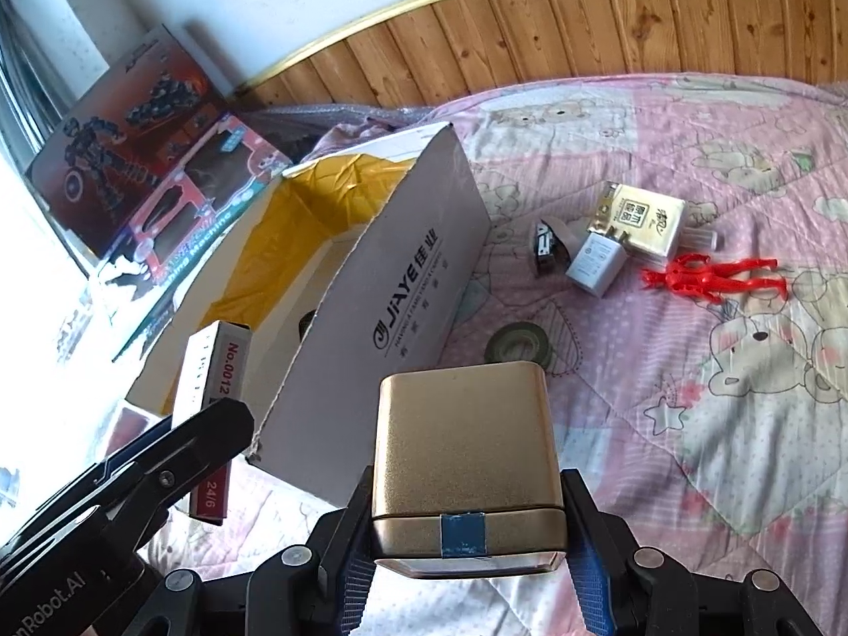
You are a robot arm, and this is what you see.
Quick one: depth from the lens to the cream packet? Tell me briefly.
Somewhere near 29 centimeters.
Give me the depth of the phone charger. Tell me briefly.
Approximately 30 centimeters.
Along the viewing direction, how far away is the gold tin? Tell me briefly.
Depth: 10 centimeters.
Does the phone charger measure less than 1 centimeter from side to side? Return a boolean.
false
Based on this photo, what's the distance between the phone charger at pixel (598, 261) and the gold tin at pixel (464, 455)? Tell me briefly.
Close to 24 centimeters.
